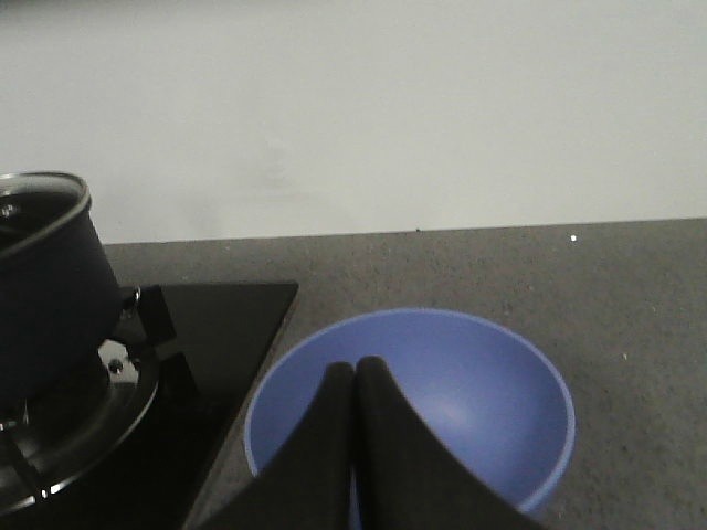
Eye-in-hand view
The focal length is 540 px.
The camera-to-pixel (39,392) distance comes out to 301 millimetres.
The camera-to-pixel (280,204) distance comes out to 587 millimetres.
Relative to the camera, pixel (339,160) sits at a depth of 553 millimetres.
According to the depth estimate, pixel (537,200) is 545 millimetres from the camera.
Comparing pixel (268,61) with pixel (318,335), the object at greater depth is pixel (268,61).
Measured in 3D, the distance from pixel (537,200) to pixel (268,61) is 296 millimetres.
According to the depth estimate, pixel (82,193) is 331 millimetres from the camera.
